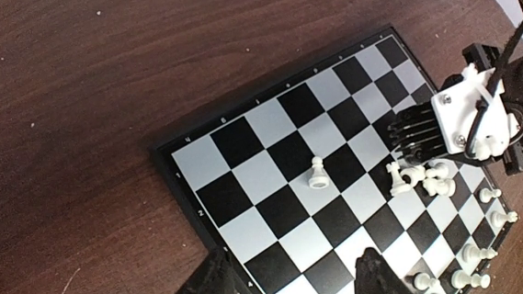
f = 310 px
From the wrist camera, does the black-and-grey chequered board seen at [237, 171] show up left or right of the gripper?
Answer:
left
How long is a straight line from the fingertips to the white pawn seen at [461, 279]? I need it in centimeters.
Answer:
roughly 23.9 cm
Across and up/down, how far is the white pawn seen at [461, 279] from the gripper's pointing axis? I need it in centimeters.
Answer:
right: 15.8 cm, down: 16.0 cm
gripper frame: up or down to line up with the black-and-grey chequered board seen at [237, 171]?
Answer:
down
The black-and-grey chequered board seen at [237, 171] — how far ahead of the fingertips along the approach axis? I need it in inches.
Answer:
roughly 4.7 in
